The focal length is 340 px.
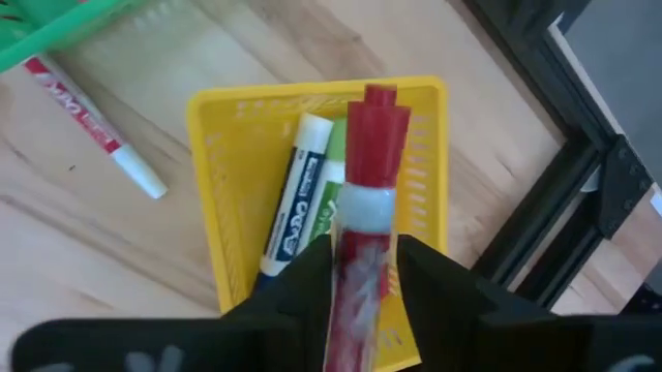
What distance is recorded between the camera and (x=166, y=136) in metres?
0.176

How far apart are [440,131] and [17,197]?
0.679ft

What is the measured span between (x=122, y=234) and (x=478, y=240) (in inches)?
9.42

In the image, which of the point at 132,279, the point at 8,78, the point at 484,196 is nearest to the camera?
the point at 8,78

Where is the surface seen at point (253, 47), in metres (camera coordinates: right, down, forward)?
(-0.042, -0.076, 0.180)

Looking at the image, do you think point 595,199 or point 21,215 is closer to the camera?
point 21,215

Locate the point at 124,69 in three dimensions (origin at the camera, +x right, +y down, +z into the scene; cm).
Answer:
(-10.2, -5.8, 16.4)

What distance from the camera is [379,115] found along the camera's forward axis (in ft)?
0.274

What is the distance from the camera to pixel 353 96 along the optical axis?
0.504ft

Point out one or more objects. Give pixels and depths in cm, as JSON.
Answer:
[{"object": "red marker", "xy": [364, 216], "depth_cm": 8.9}, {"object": "yellow basket", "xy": [223, 145], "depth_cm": 18.1}]

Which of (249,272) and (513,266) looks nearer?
(249,272)

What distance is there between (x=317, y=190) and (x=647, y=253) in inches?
13.85

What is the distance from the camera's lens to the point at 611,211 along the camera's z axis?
263 mm

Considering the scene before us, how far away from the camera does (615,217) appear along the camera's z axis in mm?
265

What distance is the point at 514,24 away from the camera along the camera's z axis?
200 millimetres

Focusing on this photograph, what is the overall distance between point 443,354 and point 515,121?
22.0cm

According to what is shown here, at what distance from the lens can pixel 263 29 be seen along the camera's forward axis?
0.587 ft

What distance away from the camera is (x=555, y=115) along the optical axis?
0.814ft
